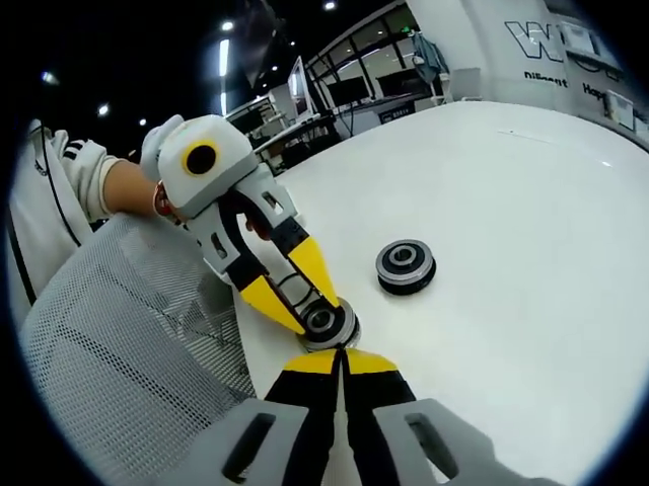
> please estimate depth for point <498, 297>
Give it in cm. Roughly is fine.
Approx. 11cm.
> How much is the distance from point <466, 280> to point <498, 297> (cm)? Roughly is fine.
Approx. 3cm.
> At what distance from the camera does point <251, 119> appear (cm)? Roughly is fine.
Approx. 307cm.
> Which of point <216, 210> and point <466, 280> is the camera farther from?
Point <216, 210>.
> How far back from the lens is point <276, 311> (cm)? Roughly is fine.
Approx. 13cm.
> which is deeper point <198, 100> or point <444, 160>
Point <198, 100>.
